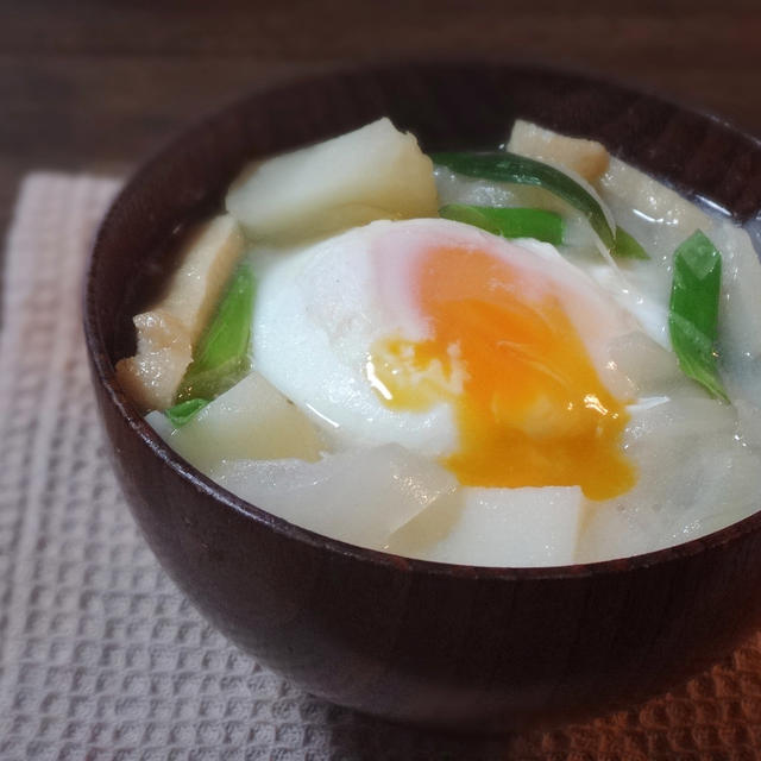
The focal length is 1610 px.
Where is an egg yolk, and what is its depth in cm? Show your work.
Location: (505, 378)
Endpoints: (415, 271), (615, 495)
Apparent size = √((615 - 415)² + (495 - 271)²) = 300 px
Physical size ≈ 4.6 cm
Distance from the camera = focal length × physical size / apparent size = 1610 × 4.6 / 300 = 24.7 cm
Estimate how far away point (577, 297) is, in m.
0.261
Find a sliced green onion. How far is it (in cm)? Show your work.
Location: (533, 177)
Endpoints: (435, 153), (611, 225)
Apparent size = √((611 - 435)² + (225 - 153)²) = 190 px
Physical size ≈ 3.3 cm
Distance from the camera = focal length × physical size / apparent size = 1610 × 3.3 / 190 = 28.0 cm
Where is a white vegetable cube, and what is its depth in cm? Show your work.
Location: (344, 491)
Endpoints: (215, 479), (451, 491)
Apparent size = √((451 - 215)² + (491 - 479)²) = 236 px
Physical size ≈ 3.3 cm
Distance from the camera = focal length × physical size / apparent size = 1610 × 3.3 / 236 = 22.5 cm
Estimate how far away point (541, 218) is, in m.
0.274
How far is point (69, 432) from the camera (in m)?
0.305
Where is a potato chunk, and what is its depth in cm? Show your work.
Location: (335, 187)
Endpoints: (228, 208), (431, 165)
Apparent size = √((431 - 228)² + (208 - 165)²) = 208 px
Physical size ≈ 3.5 cm
Distance from the camera = focal length × physical size / apparent size = 1610 × 3.5 / 208 = 27.1 cm
